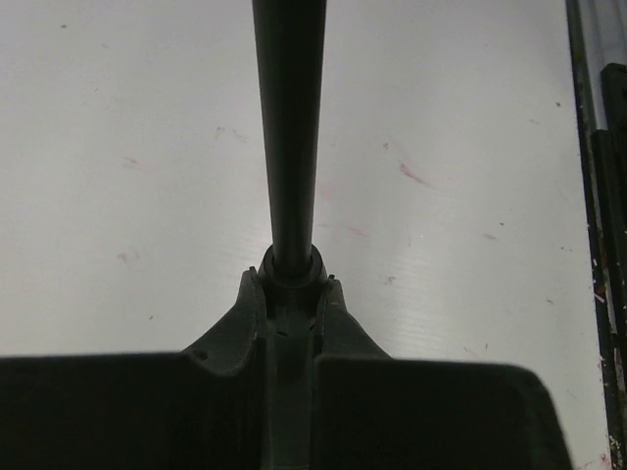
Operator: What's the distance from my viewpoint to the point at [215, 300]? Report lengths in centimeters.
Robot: ~27.2 centimeters.
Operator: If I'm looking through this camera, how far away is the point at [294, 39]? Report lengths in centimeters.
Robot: ~6.3 centimeters.
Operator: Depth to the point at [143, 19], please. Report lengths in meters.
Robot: ~0.378 meters.
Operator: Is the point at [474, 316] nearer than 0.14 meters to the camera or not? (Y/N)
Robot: N.
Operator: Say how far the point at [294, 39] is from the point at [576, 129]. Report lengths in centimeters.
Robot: ~40.6 centimeters.
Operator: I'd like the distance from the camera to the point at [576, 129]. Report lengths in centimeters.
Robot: ~36.9 centimeters.
